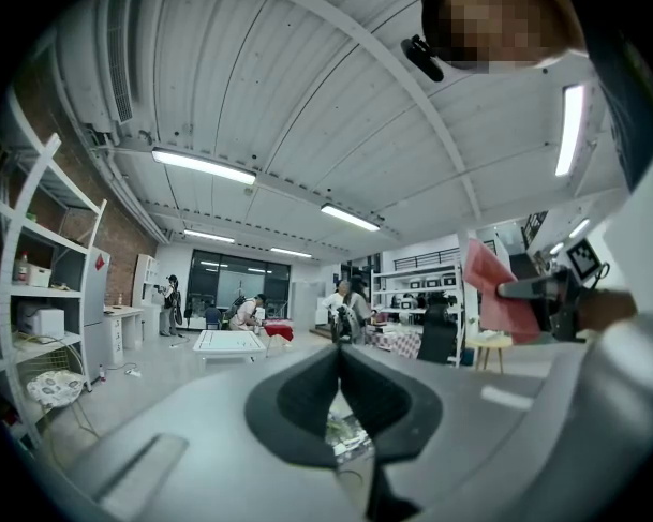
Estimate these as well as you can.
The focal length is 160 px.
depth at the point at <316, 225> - 3.71 m
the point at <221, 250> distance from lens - 4.58 m
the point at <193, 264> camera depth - 4.14 m
